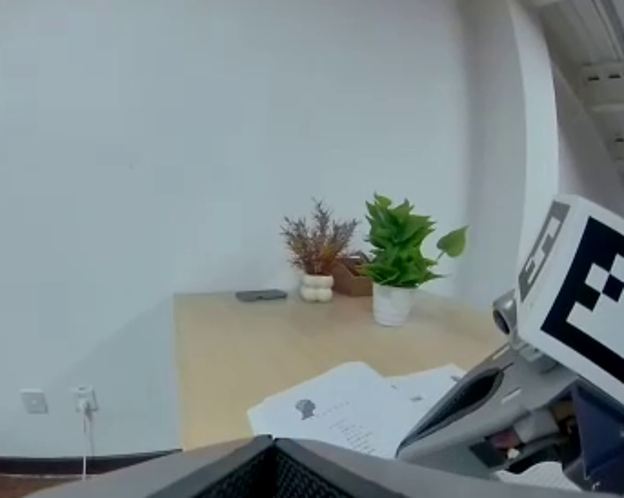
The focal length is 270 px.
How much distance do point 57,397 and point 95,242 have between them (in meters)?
0.576

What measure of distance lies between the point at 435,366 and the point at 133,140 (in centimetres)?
95.9

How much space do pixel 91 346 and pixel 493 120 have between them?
2.139 metres

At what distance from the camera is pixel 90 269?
673 mm

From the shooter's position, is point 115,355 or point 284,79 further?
point 284,79

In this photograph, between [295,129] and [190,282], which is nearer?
[190,282]

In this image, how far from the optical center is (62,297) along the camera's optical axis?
0.633 metres

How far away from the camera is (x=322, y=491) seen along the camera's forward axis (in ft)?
0.193

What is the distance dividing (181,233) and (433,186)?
1.125m

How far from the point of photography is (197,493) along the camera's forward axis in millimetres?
47

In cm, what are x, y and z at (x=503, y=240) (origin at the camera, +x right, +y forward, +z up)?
(101.8, 137.3, 7.7)

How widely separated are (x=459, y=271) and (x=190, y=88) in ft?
4.903

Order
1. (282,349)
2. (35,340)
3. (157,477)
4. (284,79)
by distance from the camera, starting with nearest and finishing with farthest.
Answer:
(157,477) < (282,349) < (35,340) < (284,79)

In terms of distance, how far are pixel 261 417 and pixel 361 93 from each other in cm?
117.6

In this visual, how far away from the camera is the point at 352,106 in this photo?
1057 mm

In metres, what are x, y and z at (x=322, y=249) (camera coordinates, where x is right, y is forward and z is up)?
(0.032, 0.800, -0.002)

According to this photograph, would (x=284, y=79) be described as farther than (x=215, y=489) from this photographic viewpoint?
Yes

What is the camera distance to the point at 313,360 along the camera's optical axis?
42.4 cm

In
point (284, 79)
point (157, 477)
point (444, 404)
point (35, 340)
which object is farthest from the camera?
point (284, 79)

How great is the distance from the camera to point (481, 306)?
1438mm

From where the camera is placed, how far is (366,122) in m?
1.092

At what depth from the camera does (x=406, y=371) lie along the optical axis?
0.409m

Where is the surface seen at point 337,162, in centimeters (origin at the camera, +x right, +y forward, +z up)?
(9.8, 104.0, 32.3)
